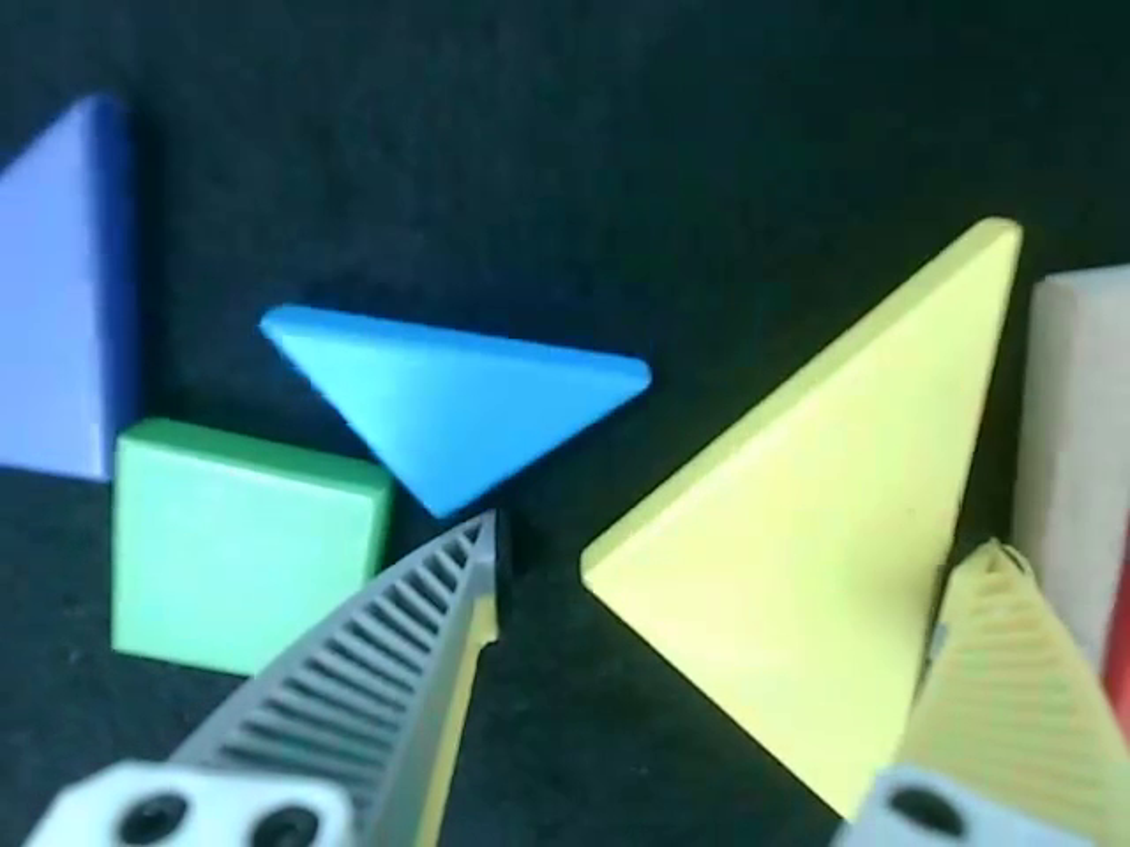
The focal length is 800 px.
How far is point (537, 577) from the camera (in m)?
0.11
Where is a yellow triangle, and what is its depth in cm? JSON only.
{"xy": [830, 565], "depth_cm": 10.4}
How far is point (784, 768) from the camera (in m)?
0.13
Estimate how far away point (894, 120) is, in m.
0.09
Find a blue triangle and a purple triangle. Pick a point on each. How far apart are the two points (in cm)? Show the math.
Blue triangle: pixel (451, 397), depth ≈ 9.7 cm
Purple triangle: pixel (73, 299), depth ≈ 9.3 cm
Difference across the image ≈ 4.5 cm
Depth difference = 9.7 − 9.3 = 0.4 cm
Straight-line distance = √(difference across the image² + depth difference²) = √(4.5² + 0.4²) = 4.5 cm
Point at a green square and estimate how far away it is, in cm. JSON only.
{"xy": [239, 540], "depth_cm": 10.3}
